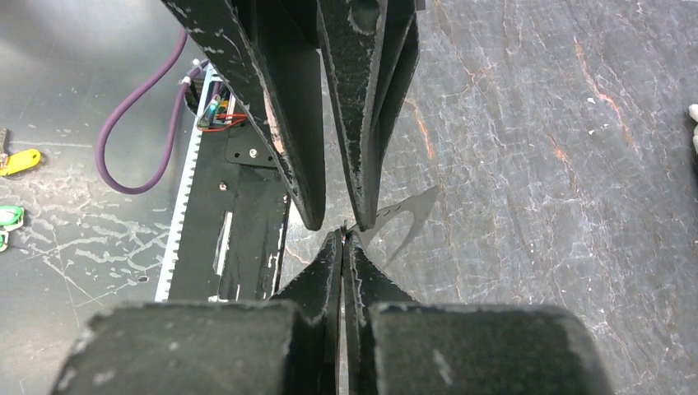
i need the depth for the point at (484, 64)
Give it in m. roughly 0.481 m
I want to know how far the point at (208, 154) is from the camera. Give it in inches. roughly 16.7 in
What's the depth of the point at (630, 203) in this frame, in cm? roughly 44.0 cm
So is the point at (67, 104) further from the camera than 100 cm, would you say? no
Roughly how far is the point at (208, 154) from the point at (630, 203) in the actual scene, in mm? roughly 522 mm
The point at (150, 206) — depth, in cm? roughly 40.9 cm
